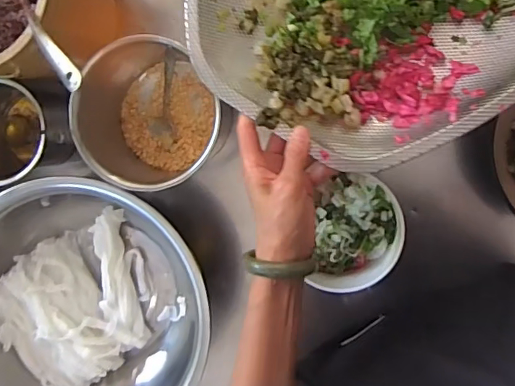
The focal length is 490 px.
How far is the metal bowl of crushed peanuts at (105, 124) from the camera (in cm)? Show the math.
Edges: (145, 34), (145, 192)
True size ≈ 18.0 cm
Size in the image = 192 - 34 = 158 px
Depth = focal length · true size / size in the image = 490 · 18.0 / 158 = 55.8 cm
